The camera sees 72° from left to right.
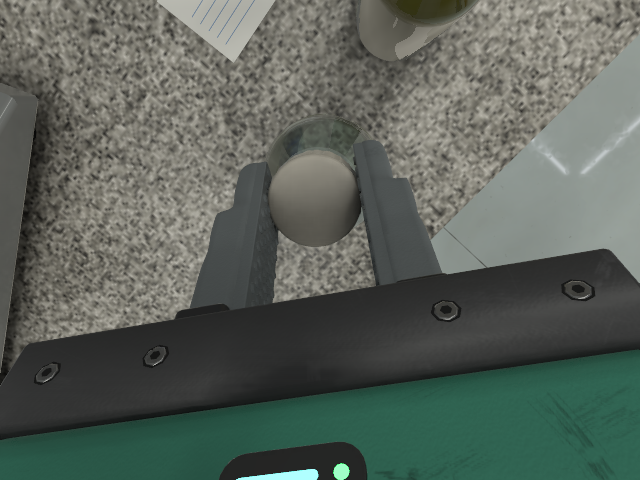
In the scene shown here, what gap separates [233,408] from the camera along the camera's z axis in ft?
0.218

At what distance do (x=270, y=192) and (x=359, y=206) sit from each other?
0.096 feet

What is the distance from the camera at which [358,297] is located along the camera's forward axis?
7.8 cm

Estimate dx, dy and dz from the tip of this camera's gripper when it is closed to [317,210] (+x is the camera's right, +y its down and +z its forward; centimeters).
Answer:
(0.1, 1.4, -1.9)

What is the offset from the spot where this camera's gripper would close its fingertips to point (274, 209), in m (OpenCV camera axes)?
(-0.013, 0.014, -0.018)

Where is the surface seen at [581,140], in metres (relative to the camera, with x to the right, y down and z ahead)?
(0.734, -0.279, 1.233)

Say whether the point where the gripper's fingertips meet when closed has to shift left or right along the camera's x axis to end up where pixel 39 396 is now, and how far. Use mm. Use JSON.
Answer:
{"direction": "left", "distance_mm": 46}

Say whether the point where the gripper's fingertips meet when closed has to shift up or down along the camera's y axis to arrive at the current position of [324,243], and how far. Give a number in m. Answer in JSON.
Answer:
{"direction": "down", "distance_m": 0.025}

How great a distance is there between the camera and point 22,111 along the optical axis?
0.338 meters

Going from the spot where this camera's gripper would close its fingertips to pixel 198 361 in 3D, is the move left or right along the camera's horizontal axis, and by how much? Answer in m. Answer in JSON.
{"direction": "left", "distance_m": 0.019}

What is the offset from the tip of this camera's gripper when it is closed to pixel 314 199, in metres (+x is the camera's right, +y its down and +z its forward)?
(0.000, 0.011, -0.020)

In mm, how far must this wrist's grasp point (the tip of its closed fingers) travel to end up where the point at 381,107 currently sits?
233

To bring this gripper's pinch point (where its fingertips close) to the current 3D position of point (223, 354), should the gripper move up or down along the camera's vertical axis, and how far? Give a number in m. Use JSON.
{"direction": "down", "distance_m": 0.043}

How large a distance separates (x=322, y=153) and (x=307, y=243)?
0.030m

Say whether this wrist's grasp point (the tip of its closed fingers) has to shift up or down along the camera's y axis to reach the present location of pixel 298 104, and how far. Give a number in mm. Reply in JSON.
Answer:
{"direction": "up", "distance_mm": 91}

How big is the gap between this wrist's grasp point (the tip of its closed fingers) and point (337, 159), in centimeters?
2.4

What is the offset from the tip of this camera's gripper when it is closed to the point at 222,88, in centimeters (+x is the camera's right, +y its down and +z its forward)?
(-8.1, -10.5, 21.0)

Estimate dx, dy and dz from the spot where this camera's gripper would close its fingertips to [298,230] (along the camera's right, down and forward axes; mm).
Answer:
(-5, 21, -17)

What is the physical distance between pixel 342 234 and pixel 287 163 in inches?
1.16

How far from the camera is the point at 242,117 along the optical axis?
0.378m
